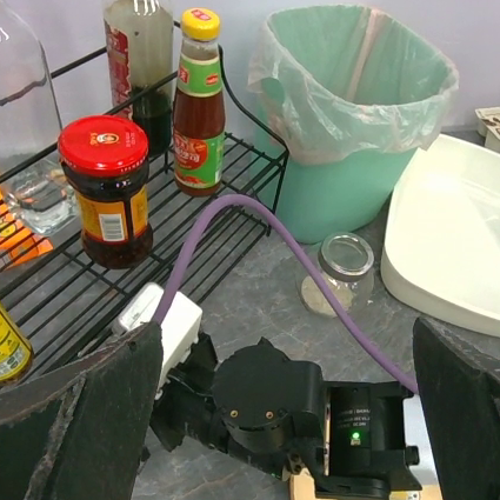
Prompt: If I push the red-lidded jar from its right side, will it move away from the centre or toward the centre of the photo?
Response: away from the centre

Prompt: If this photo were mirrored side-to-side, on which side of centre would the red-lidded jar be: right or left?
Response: right

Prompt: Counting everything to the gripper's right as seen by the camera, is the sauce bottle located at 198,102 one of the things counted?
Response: no

